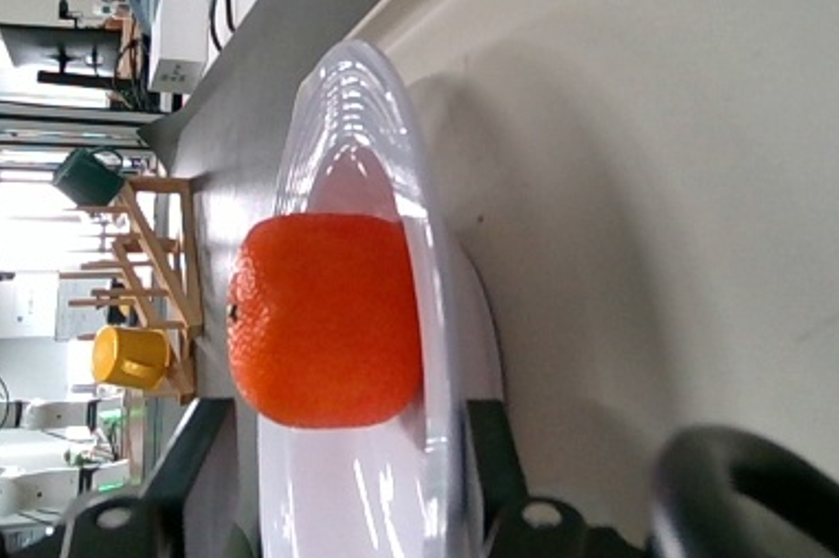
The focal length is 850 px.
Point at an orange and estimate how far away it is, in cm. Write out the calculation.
Pixel: (321, 315)
Edge pixels: (325, 214), (325, 427)
Apparent size = 427 - 214 = 213 px
Physical size ≈ 6.1 cm
Depth = focal length · physical size / apparent size = 850 · 6.1 / 213 = 24.3 cm
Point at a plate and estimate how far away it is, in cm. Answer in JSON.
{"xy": [370, 526], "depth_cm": 27.9}
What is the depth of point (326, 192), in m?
0.295
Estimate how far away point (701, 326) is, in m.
0.149
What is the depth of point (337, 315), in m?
0.234
